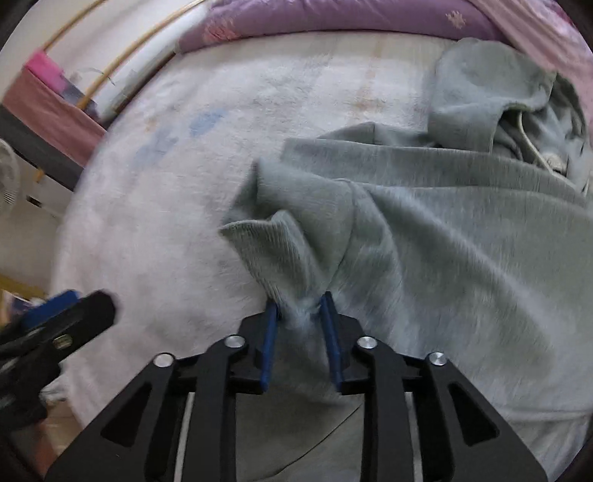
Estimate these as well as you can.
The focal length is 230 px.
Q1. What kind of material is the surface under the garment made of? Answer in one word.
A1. Fabric

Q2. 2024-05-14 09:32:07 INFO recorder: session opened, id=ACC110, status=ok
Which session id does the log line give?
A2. The session id is ACC110.

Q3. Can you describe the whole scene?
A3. A grey-green piece of clothing with a drawstring lies on a pale, stained fabric surface, with its ribbed end between the blue-tipped jaws of a black gripper. Purple and pink fabric lies along the top edge. Part of another black and blue mechanism shows at the left, with some blurry items behind it.

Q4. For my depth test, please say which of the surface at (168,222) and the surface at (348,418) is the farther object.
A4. I think the surface at (168,222).

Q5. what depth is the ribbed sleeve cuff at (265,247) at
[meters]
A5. Estimated at 0.111 m.

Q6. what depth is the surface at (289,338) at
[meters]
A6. I'd estimate 0.125 m.

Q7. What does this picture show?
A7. A black gripper with blue-tipped jaws is holding or touching part of a grey-green garment lying on a pale, stained fabric surface.

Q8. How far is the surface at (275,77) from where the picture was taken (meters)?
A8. The camera is 0.262 m from the surface at (275,77).

